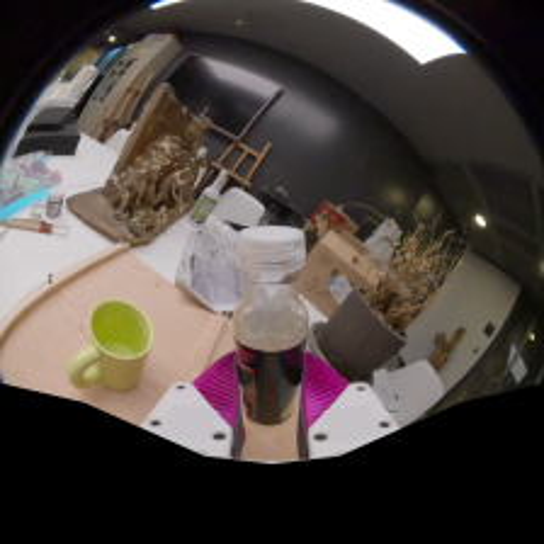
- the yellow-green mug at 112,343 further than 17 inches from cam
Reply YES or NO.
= NO
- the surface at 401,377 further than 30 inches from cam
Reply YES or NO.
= YES
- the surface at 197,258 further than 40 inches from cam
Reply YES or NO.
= NO
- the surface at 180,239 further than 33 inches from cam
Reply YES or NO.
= NO
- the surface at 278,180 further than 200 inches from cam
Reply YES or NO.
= NO
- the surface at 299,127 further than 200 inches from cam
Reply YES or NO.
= NO
